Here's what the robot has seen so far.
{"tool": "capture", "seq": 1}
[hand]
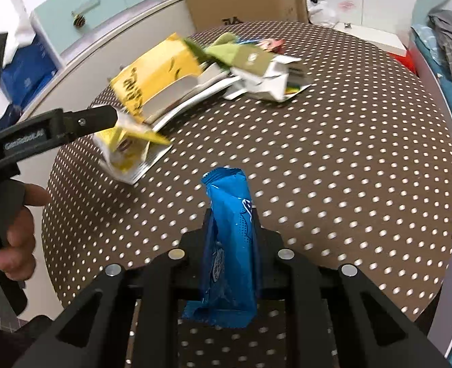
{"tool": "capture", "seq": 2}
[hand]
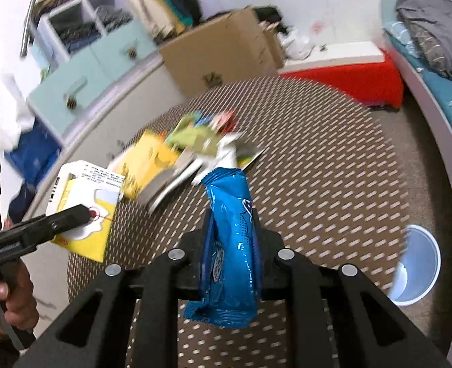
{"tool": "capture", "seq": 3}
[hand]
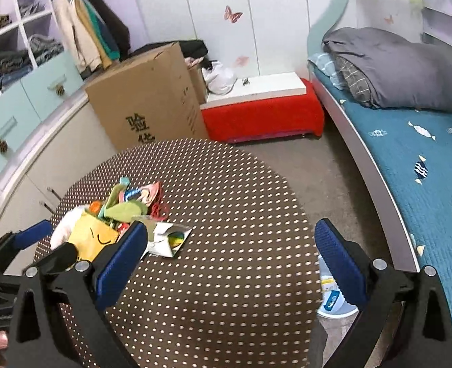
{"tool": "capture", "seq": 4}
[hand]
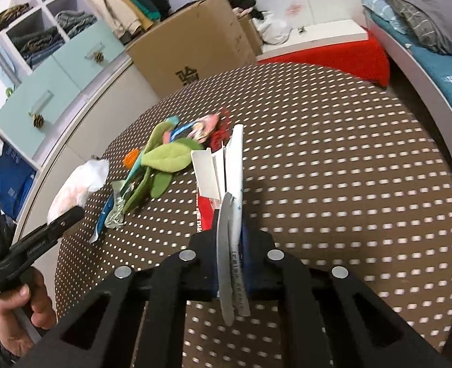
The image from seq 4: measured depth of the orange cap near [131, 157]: 28.1 cm.
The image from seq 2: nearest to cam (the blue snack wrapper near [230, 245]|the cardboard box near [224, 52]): The blue snack wrapper.
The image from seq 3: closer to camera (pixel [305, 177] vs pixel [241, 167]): Pixel [241, 167].
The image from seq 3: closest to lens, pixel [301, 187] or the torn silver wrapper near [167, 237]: The torn silver wrapper near [167, 237].
